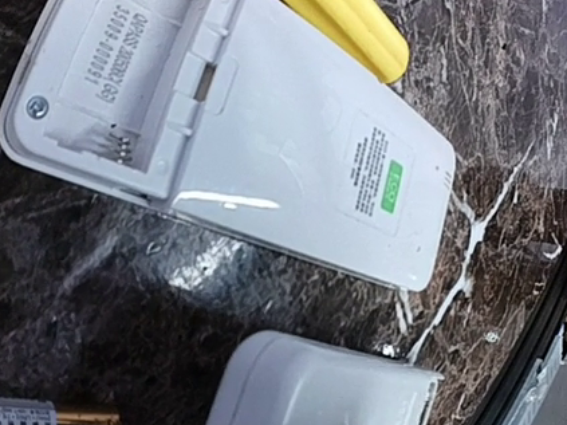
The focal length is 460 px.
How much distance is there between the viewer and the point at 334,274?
5.68 inches

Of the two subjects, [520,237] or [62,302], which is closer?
[62,302]

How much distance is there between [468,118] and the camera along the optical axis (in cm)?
20.0

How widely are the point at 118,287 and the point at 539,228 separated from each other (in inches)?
11.29

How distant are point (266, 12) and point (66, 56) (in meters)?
0.05

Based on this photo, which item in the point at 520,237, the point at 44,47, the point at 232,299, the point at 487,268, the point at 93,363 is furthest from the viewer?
the point at 520,237

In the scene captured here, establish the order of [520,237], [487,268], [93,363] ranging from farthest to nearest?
[520,237] → [487,268] → [93,363]

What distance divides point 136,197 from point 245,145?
0.03 metres

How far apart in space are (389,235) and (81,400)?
0.311 ft

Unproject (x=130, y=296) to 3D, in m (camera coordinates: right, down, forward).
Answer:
(-0.035, 0.019, 0.099)

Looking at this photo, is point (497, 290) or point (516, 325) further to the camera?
point (516, 325)

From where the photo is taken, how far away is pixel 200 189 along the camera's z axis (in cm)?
9.1

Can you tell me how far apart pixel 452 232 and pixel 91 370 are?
15.9 cm

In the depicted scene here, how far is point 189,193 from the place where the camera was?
0.09m

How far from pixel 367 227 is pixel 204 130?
57 millimetres

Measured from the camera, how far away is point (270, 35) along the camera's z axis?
9.8 cm

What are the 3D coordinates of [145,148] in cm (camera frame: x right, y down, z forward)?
(-2.7, -1.3, 8.6)

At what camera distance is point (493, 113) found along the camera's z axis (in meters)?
0.22

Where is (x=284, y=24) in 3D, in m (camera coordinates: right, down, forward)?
(0.000, -0.044, 0.101)

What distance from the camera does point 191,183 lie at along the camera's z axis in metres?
0.09

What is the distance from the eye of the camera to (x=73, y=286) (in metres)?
0.09

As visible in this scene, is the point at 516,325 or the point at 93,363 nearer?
the point at 93,363

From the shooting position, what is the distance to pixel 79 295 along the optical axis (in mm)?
91
